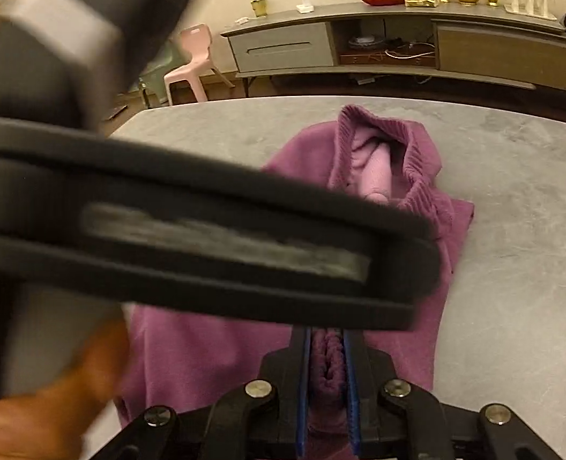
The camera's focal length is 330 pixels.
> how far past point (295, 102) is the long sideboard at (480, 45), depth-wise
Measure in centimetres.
43.1
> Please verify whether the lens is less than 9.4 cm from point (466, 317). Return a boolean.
False
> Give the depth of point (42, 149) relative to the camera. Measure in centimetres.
3.9
